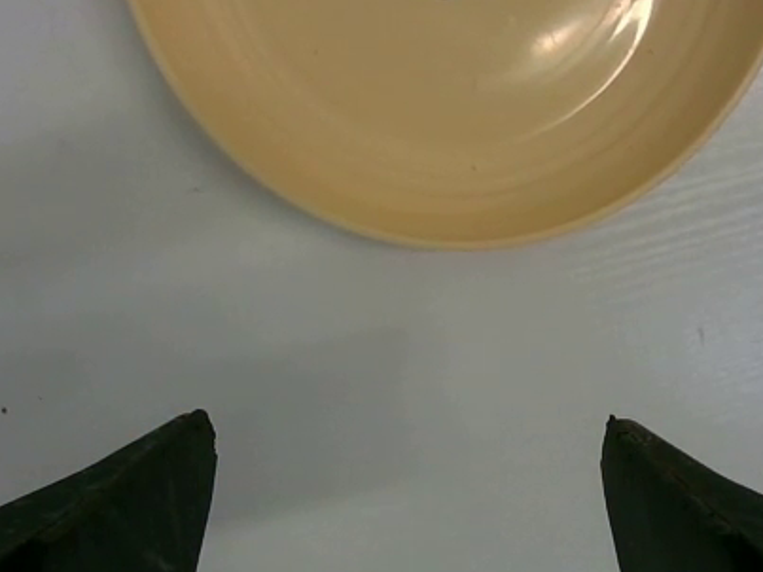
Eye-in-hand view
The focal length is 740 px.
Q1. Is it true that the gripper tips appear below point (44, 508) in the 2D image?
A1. no

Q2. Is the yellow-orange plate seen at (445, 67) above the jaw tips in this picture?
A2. yes

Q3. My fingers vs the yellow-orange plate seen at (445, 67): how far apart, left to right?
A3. right by 0.8 cm

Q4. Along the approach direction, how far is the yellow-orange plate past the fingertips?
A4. 13.6 cm

